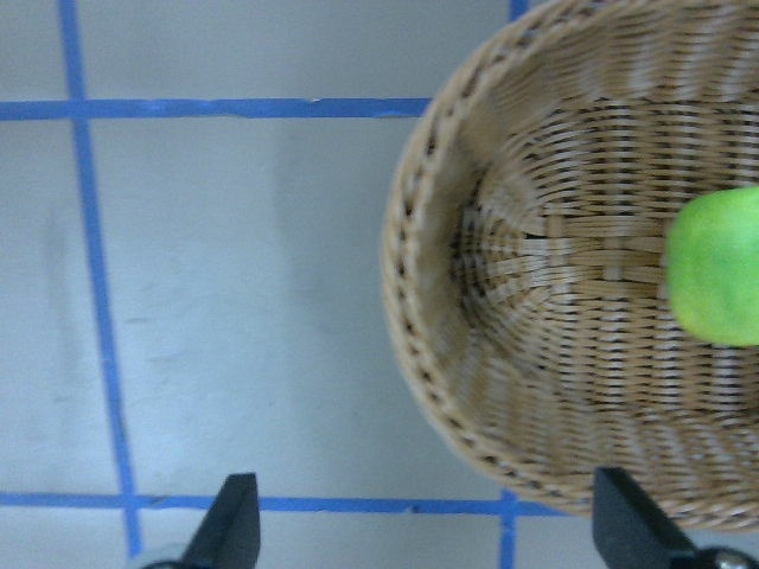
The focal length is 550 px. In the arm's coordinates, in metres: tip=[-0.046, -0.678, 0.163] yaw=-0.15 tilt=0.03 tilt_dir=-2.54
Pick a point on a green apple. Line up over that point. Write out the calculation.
Green apple: pixel (713, 240)
Where the gripper would land: (413, 387)
Offset right in the image ≈ 0.136 m
Offset up in the image ≈ 0.063 m
Image right, in the arm's axes = (cos(yaw), sin(yaw)) = (cos(-0.15), sin(-0.15)) = (0.989, -0.149)
Image up, in the arm's axes = (-sin(yaw), cos(yaw)) = (0.149, 0.989)
Move = offset right × image right + offset up × image up = 0.136 × (0.989, -0.149) + 0.063 × (0.149, 0.989) = (0.144, 0.042) m
New position = tip + move = (-0.046, -0.678) + (0.144, 0.042) = (0.098, -0.636) m
Length of the move = √(0.144² + 0.042²) = 0.150 m
Already lined up (within 0.02 m)? 0.150 ≥ 0.02, so no
